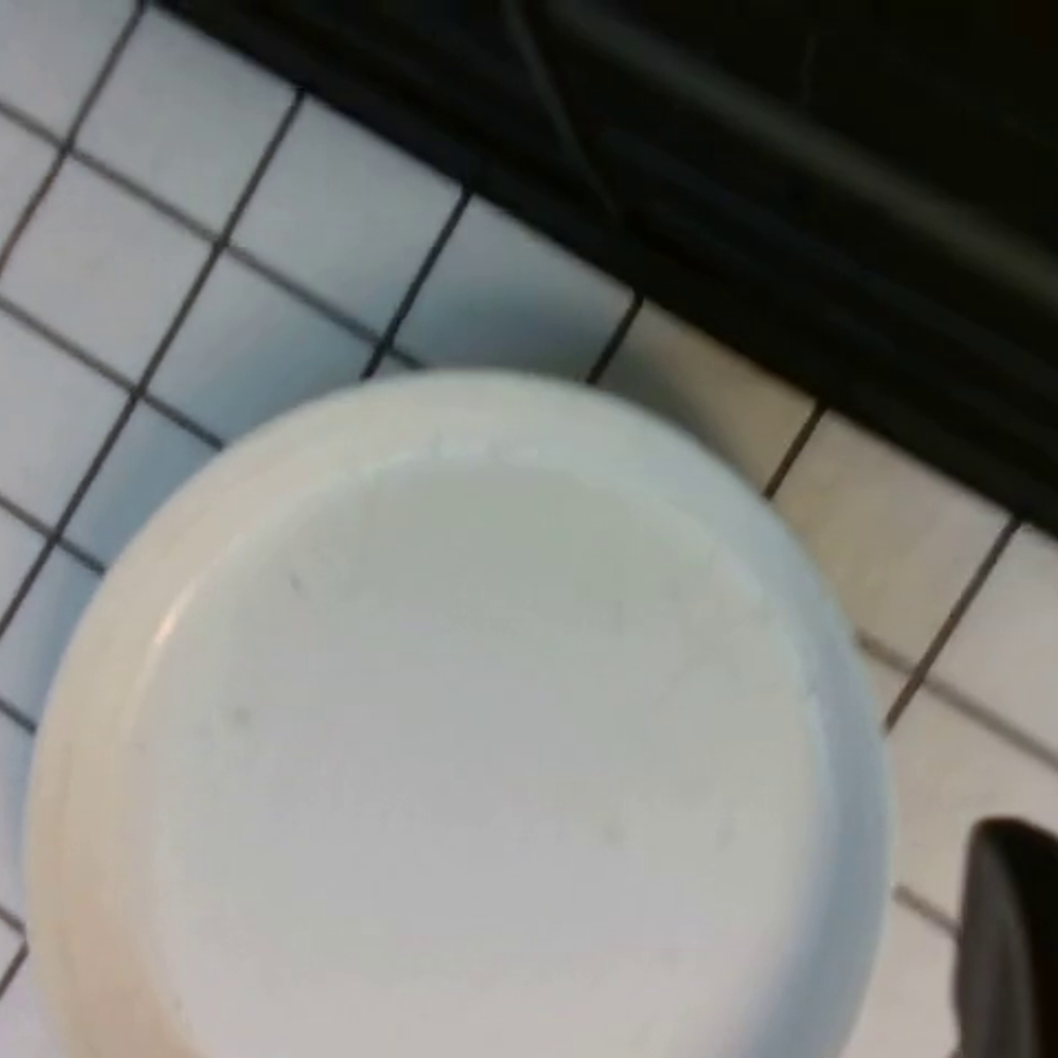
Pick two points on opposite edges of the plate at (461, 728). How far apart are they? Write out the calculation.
True size: about 19.8 cm
Edge pixels: (42, 714), (873, 714)
Size in the image = 873 - 42 = 831 px
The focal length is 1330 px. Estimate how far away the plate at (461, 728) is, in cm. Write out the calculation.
Depth = focal length * true size / size in the image = 1330 * 19.8 / 831 = 31.7 cm
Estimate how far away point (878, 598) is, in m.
0.313
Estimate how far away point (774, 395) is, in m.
0.318
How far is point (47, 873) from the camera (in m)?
0.328
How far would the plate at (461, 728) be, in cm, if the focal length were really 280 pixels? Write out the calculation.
Depth = focal length * true size / size in the image = 280 * 19.8 / 831 = 6.7 cm
